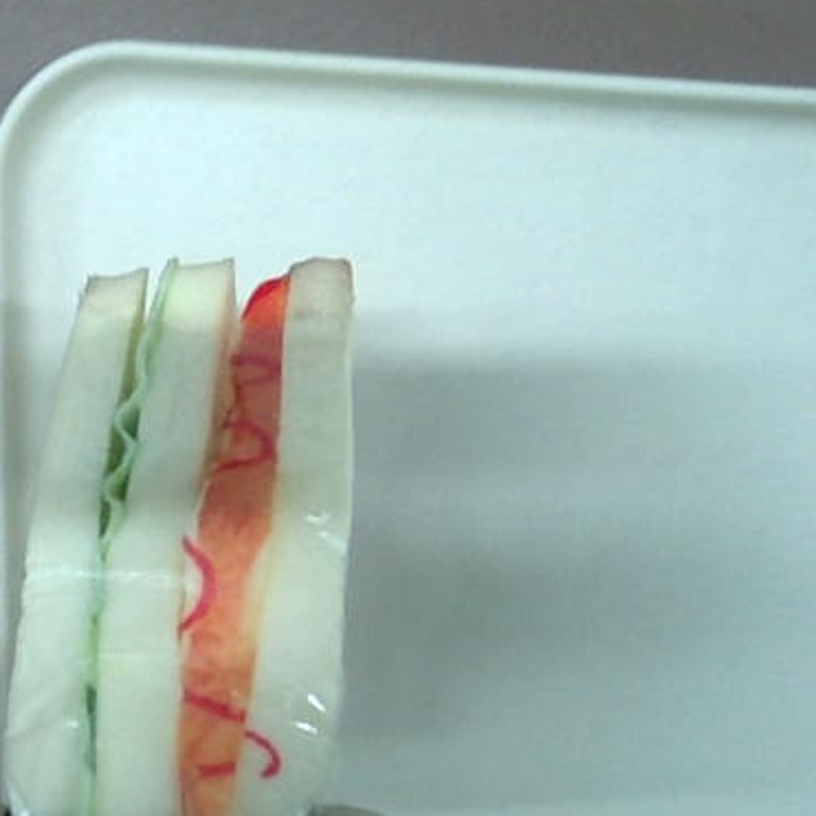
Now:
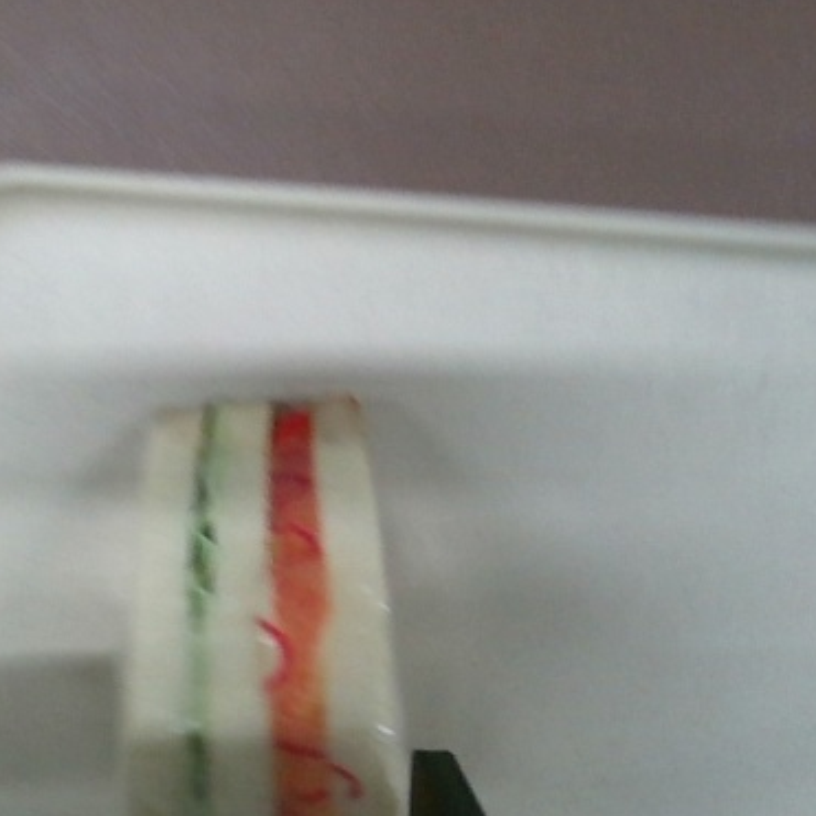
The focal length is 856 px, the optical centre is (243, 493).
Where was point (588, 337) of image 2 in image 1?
[643, 203]
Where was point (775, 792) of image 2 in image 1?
[812, 645]
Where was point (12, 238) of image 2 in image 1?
[112, 112]
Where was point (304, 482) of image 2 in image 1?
moved
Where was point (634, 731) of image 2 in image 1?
[680, 584]
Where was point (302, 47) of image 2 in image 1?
out of view
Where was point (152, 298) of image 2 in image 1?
[240, 167]
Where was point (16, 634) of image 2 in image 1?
hidden
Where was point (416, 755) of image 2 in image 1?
on the gripper
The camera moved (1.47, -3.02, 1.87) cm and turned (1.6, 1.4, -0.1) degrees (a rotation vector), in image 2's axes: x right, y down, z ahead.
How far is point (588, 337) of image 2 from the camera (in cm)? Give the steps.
Same point in image 1: (643, 203)
Lens distortion: small
Without the rotation = (643, 203) rotated by (-1.6, -1.4, 0.1) degrees = (615, 233)
Disparity in y = 233 - 337 = -104 px
Pixels from centre = 233 - 493 = -260 px
Depth = (focal length · move down - pixels from centre · move ahead) / disparity = (856 · (-3.02) - (-260) · 1.87) / (-104) = (-2585.12 - (-486.2)) / (-104) = -2098.92 / (-104) = 20.2 cm
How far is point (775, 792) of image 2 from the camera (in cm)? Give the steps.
Same point in image 1: (812, 645)
Lens distortion: small
Without the rotation = (812, 645) rotated by (-1.6, -1.4, 0.1) degrees = (785, 668)
Disparity in y = 668 - 792 = -124 px
Pixels from centre = 668 - 493 = 175 px
Depth = (focal length · move down - pixels from centre · move ahead) / disparity = (856 · (-3.02) - 175 · 1.87) / (-124) = (-2585.12 - 327.25) / (-124) = -2912.37 / (-124) = 23.5 cm
